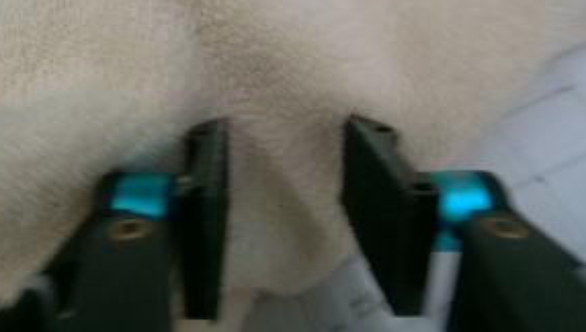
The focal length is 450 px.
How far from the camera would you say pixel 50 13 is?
88 millimetres

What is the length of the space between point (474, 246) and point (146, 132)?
0.06 metres

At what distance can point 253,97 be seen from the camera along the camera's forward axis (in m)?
0.10

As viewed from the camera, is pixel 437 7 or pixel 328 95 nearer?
pixel 328 95

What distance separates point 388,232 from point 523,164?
0.06 m

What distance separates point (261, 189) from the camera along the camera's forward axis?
9.9cm

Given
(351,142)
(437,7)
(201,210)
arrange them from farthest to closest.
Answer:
(437,7) → (351,142) → (201,210)

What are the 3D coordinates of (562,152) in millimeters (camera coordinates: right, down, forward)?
(70, -4, 125)

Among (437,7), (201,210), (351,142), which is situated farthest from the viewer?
(437,7)

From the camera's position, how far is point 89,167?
80 mm

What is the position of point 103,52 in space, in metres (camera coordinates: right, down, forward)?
(-0.040, -0.024, 0.088)

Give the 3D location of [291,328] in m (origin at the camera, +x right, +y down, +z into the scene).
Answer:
(-0.001, 0.041, 0.117)

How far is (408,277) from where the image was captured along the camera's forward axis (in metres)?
0.08

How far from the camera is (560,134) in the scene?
12.8 cm

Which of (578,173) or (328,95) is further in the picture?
(578,173)

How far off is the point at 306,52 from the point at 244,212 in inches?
1.48

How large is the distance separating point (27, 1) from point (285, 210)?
72 millimetres

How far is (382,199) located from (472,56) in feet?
0.18

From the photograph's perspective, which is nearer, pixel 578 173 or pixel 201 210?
pixel 201 210

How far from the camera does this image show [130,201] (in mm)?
74

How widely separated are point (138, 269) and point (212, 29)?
0.185 feet

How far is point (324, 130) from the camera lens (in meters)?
0.10

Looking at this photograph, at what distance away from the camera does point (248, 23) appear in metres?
0.10
